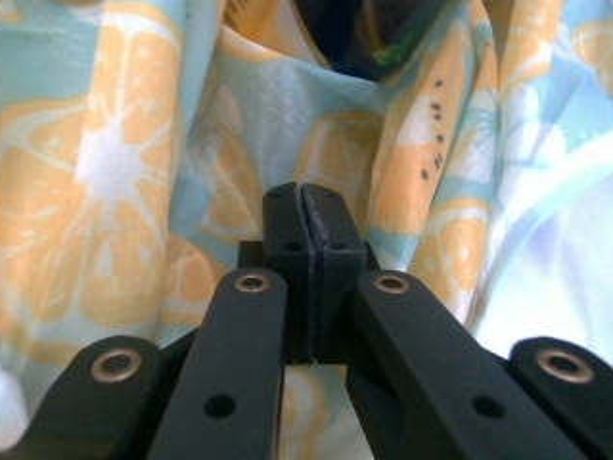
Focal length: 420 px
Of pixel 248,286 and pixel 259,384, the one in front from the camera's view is pixel 259,384.
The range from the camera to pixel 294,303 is 8.6 cm.
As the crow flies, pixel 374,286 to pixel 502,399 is 2.7 cm.
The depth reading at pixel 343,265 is 8.4 cm.
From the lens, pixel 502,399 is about 5.2 cm away.
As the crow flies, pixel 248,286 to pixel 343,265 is 2.0 cm.
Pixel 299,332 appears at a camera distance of 8.7 cm.
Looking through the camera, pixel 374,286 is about 7.4 cm away.
